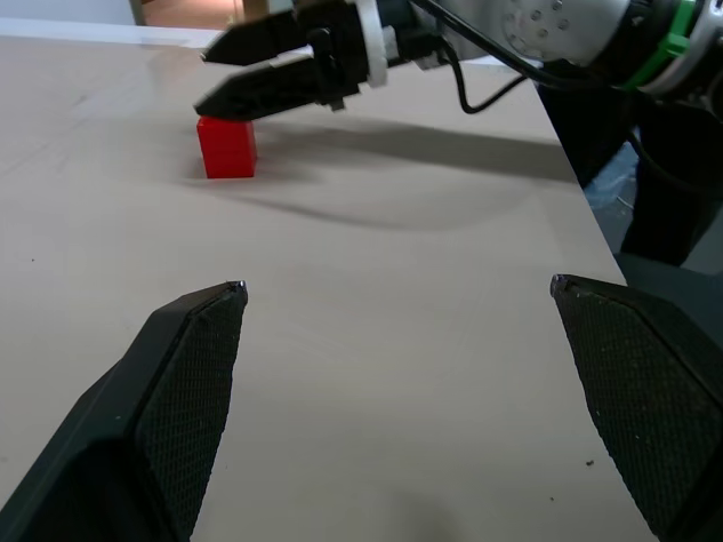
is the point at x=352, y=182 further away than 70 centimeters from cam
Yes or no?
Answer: No
